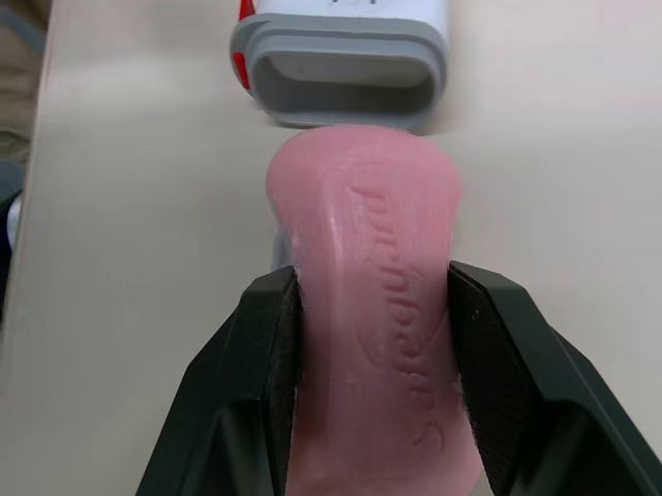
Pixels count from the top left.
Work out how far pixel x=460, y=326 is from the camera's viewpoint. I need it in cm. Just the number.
8
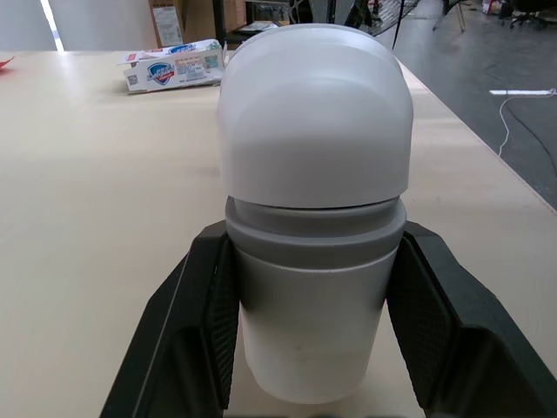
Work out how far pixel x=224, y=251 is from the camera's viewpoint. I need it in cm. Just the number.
7
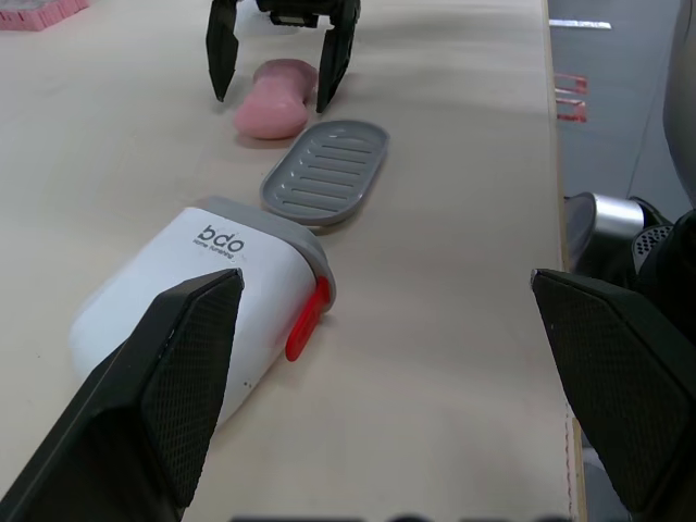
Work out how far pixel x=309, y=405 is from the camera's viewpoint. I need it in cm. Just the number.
15
